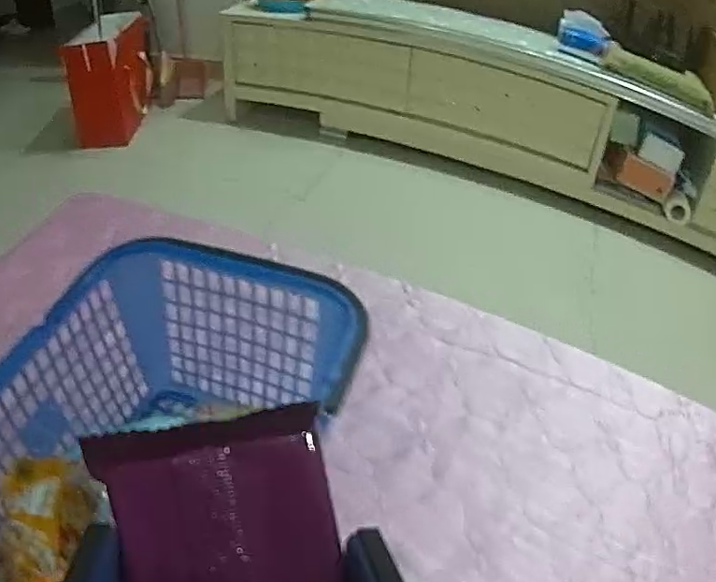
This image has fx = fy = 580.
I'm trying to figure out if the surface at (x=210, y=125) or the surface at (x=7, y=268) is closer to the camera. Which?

The surface at (x=7, y=268).

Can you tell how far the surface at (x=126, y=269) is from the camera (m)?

I'd say 0.35 metres.

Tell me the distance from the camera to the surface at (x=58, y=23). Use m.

It's about 2.82 metres away.

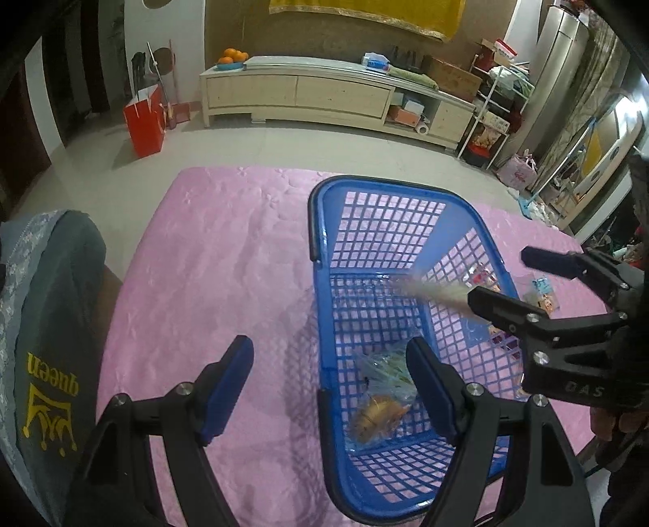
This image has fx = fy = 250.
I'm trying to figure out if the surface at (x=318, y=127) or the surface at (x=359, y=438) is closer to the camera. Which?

The surface at (x=359, y=438).

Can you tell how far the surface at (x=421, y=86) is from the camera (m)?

I'd say 1.08 metres.

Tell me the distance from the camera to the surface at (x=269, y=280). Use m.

It's about 0.29 metres away.

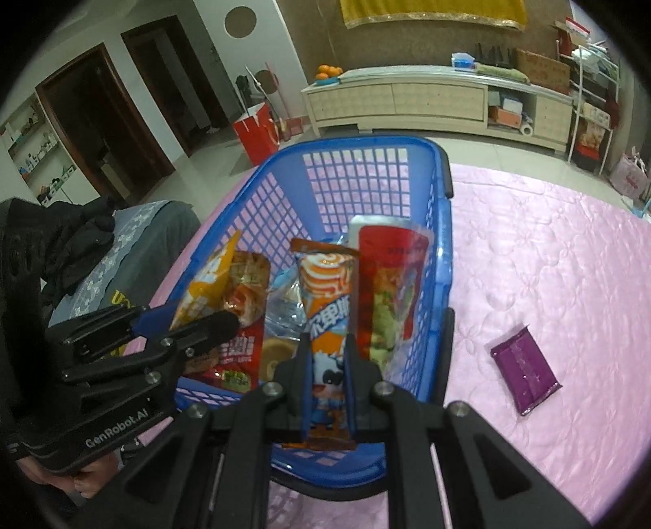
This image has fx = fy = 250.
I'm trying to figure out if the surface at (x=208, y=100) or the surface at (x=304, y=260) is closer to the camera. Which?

The surface at (x=304, y=260).

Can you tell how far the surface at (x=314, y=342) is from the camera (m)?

I'd say 0.10 metres.

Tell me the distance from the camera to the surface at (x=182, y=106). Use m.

It's about 2.63 metres away.

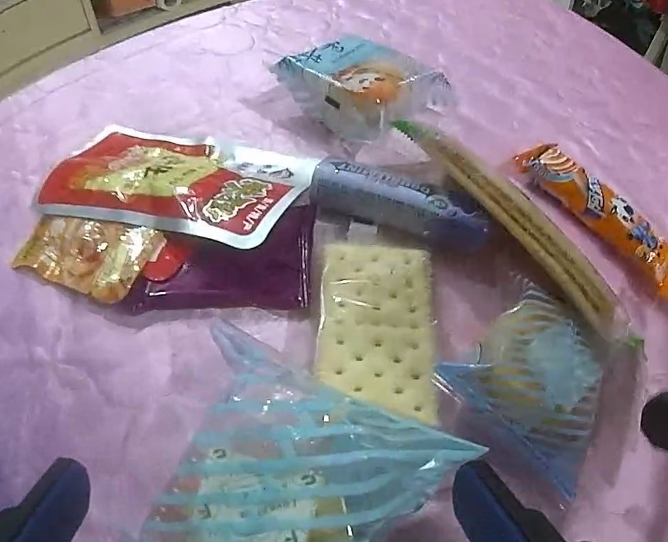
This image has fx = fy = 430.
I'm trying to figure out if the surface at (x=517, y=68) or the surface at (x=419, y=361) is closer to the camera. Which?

The surface at (x=419, y=361).

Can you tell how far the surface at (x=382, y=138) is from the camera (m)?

I'd say 0.22 metres.

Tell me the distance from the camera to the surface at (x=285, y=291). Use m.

It's about 0.16 metres away.

